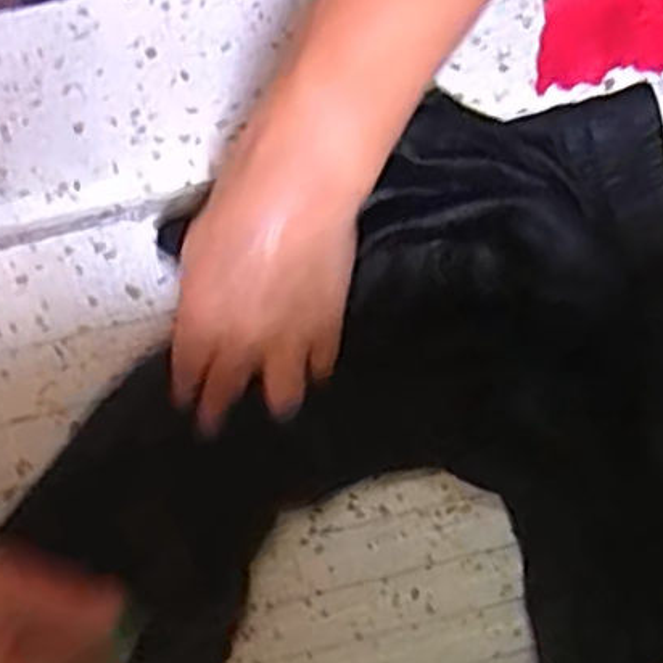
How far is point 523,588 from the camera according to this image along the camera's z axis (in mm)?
516

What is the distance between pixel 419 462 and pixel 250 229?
0.558 ft

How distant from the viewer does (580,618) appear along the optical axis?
1.688 ft

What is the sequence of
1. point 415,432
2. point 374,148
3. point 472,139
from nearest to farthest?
point 374,148
point 472,139
point 415,432

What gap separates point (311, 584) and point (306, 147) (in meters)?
0.254

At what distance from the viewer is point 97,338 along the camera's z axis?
0.476m

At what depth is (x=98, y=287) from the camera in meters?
0.470

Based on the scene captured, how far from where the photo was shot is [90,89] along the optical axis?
0.461 meters

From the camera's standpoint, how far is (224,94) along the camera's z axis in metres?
0.453

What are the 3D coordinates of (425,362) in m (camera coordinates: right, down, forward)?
(0.049, 0.016, 0.473)

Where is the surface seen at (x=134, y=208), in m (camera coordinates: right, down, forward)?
(-0.092, -0.057, 0.455)

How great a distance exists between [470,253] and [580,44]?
0.109 metres

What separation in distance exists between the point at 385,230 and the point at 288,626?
0.747 feet

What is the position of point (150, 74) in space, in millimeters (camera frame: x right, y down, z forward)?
(-85, -121, 460)

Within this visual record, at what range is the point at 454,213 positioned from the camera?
17.71 inches

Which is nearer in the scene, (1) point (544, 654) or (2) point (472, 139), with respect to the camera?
(2) point (472, 139)

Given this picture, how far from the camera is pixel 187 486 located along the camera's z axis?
19.94 inches

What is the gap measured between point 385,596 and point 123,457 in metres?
0.164

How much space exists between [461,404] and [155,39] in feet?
0.765

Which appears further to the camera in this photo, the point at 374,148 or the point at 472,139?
the point at 472,139

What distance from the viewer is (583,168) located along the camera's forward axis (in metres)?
0.440

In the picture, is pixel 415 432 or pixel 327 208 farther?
pixel 415 432

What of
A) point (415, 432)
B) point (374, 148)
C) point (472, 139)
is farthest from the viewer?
point (415, 432)
